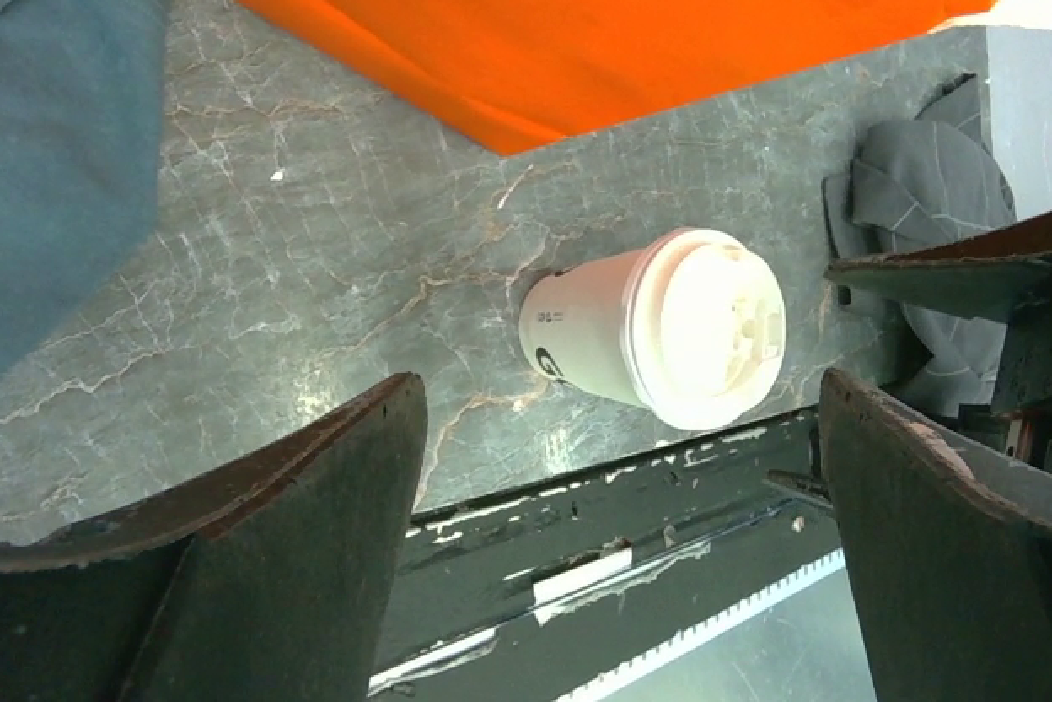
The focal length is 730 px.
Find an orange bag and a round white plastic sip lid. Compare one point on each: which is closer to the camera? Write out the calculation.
Orange bag: at (550, 14), depth ~ 23.6 cm
Round white plastic sip lid: at (703, 348), depth ~ 31.3 cm
Comparison: 23.6 < 31.3
Answer: orange bag
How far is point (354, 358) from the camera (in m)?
0.333
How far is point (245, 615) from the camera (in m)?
0.079
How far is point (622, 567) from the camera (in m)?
0.432
